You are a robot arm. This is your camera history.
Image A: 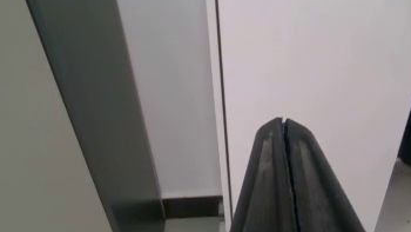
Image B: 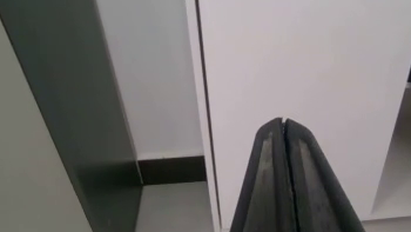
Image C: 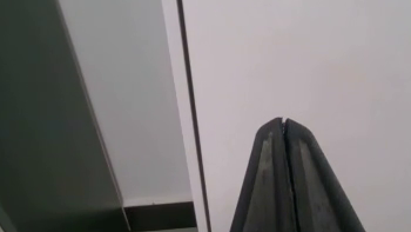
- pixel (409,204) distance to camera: 40.6cm
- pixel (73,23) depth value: 59.2cm
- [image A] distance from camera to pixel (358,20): 44.9cm
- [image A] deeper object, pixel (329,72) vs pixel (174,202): Pixel (174,202)
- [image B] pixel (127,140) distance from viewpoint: 86.2cm
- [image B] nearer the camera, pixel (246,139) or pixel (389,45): Pixel (389,45)
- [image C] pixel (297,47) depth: 30.2cm
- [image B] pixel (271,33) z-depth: 45.4cm
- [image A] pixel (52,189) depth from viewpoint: 61.0cm
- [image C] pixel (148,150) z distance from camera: 72.3cm
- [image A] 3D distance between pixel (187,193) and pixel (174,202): 4.6cm
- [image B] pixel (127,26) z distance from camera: 74.9cm
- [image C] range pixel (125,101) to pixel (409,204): 46.3cm
